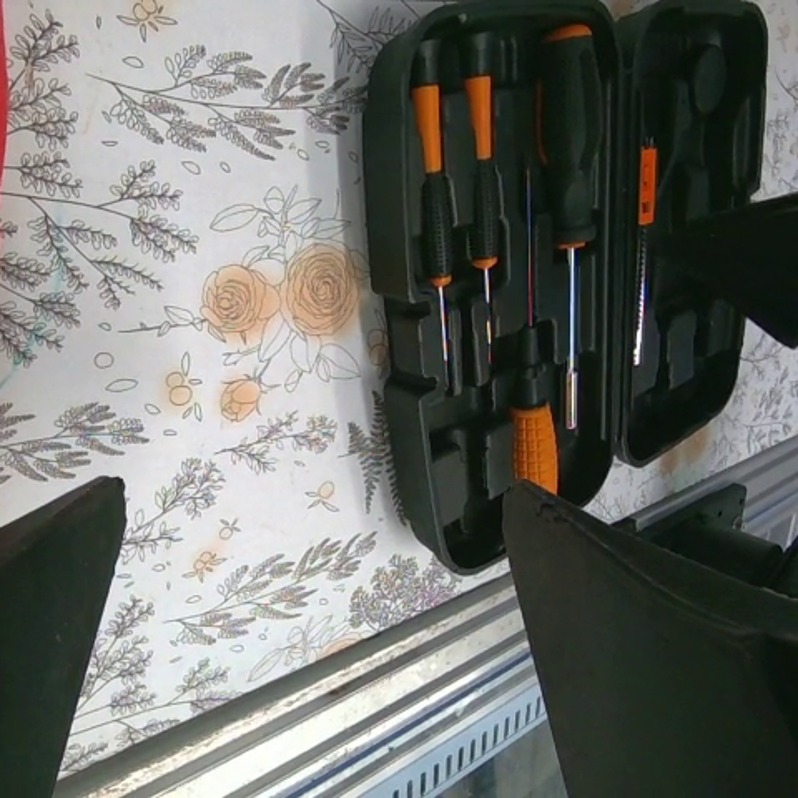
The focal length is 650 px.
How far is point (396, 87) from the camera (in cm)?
23.3
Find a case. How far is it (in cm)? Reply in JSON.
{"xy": [682, 65], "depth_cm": 36.5}
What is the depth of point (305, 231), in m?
0.260
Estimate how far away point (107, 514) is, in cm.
13.8
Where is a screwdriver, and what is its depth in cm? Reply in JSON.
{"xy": [439, 216], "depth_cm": 26.3}
